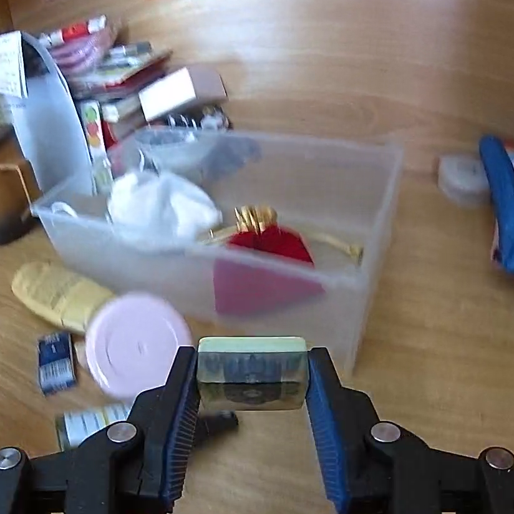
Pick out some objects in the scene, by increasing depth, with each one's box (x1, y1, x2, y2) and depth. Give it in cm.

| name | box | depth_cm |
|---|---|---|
| pink round lid container | [85, 293, 192, 401] | 19.6 |
| red velvet pouch | [213, 225, 324, 316] | 21.7 |
| dark blue small box | [38, 332, 76, 395] | 23.2 |
| beige tube bottle | [11, 262, 114, 334] | 25.7 |
| white plastic bag | [108, 172, 222, 247] | 30.9 |
| clear plastic bin | [33, 130, 403, 369] | 32.1 |

